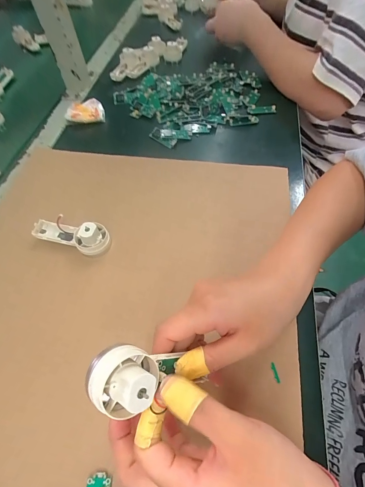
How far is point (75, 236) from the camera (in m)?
0.308
